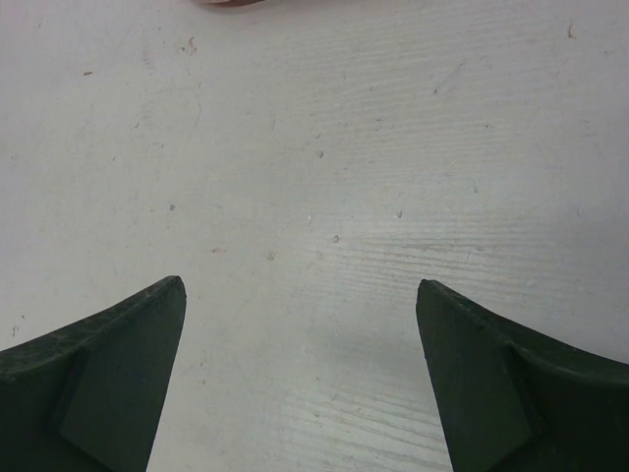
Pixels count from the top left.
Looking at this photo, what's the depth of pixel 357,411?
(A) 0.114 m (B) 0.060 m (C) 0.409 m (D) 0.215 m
(D) 0.215 m
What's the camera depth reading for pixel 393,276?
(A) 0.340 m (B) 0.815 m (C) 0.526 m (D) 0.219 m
(D) 0.219 m
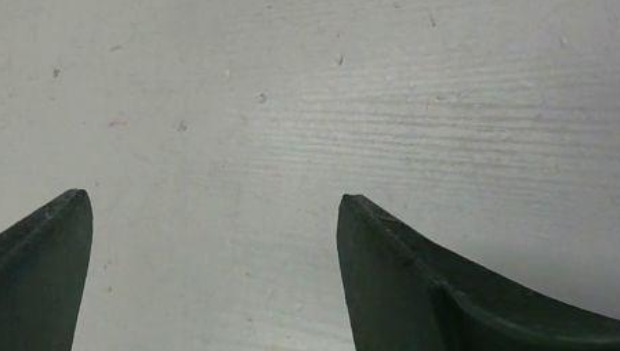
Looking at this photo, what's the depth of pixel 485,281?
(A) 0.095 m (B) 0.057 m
(A) 0.095 m
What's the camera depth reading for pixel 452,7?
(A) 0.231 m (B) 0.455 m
(A) 0.231 m
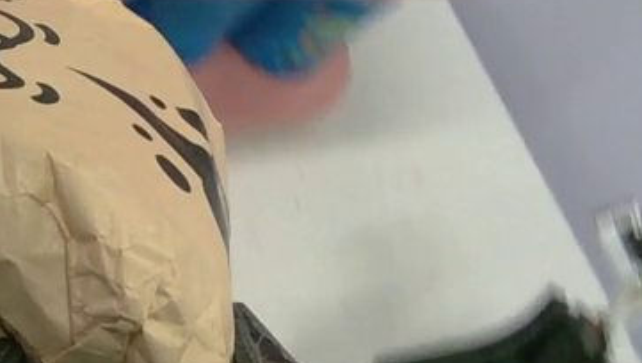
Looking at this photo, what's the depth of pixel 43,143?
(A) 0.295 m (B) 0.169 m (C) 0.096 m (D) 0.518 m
(C) 0.096 m
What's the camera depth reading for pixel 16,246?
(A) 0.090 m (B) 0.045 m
(A) 0.090 m
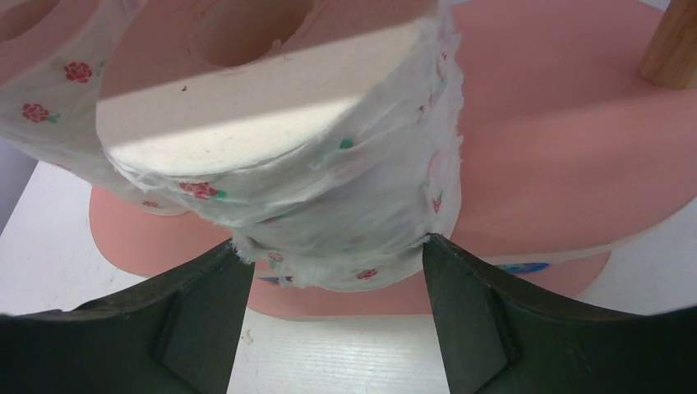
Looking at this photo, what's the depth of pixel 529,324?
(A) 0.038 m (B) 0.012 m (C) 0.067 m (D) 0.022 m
(C) 0.067 m
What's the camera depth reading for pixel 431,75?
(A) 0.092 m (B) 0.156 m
(A) 0.092 m
